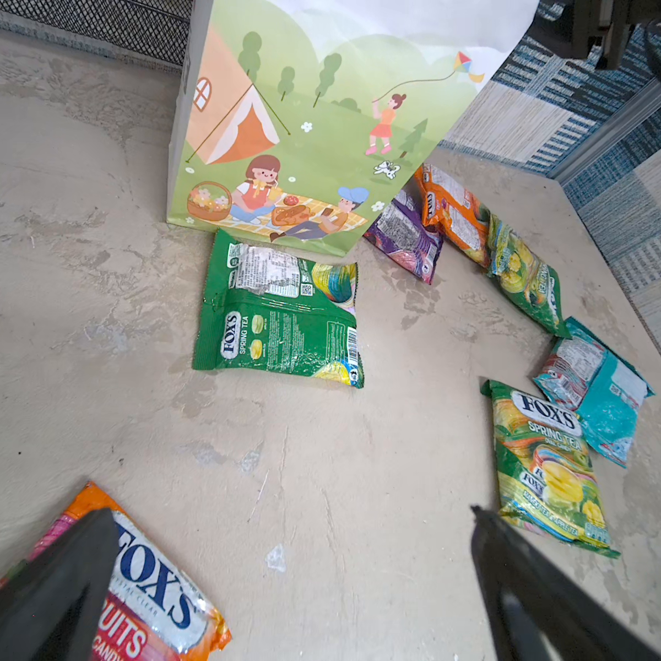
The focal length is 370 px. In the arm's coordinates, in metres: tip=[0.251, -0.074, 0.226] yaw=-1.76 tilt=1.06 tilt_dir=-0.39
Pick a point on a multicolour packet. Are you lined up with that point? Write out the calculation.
Multicolour packet: at (149, 590)
Going straight down, the gripper lands at: (184, 556)
Error right in the picture ≈ -0.022 m
Error up in the picture ≈ -0.016 m
Picture right, in the arm's axes = (cos(yaw), sin(yaw)) = (cos(-1.76), sin(-1.76)) = (-0.188, -0.982)
Picture up, in the arm's axes = (-sin(yaw), cos(yaw)) = (0.982, -0.188)
Move = error right × picture right + error up × picture up = -0.022 × (-0.188, -0.982) + (-0.016) × (0.982, -0.188) = (-0.012, 0.025) m
Goal = tip + move = (0.251, -0.074) + (-0.012, 0.025) = (0.239, -0.049) m
Distance to move = √((-0.012)² + 0.025²) = 0.028 m
Lined up (within 0.02 m)? 0.028 ≥ 0.02, so no
